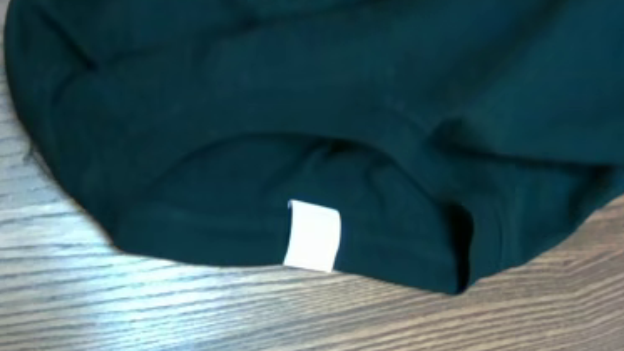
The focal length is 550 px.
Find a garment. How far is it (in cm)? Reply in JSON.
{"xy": [435, 86], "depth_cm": 30.1}
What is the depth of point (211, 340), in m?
0.253
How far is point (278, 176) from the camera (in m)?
0.271
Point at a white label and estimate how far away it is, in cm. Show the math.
Pixel: (317, 221)
Endpoints: (311, 268), (316, 205)
Apparent size = √((316 - 311)² + (268 - 205)²) = 63 px
True size ≈ 3.2 cm
Distance = focal length × true size / apparent size = 550 × 3.2 / 63 = 27.9 cm
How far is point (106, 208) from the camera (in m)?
0.243
